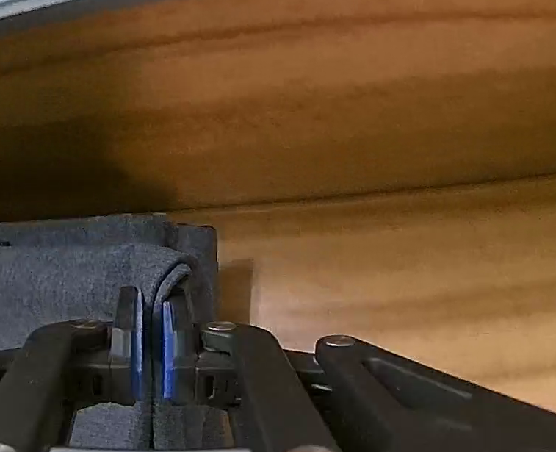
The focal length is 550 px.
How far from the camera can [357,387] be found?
0.257 feet

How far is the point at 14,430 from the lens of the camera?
59 millimetres

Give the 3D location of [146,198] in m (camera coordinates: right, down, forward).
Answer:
(-0.064, -0.013, 0.262)

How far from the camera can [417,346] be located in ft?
0.674

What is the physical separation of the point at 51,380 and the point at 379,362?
0.052 meters

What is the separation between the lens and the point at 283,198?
0.256 meters

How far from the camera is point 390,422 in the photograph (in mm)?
69

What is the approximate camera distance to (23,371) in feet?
0.243

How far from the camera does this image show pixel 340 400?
0.080 m

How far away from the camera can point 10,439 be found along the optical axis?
5.7 centimetres

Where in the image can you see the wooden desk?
[496, 300]

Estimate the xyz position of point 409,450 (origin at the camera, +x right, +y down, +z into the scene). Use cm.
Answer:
(1.7, 2.8, 6.2)
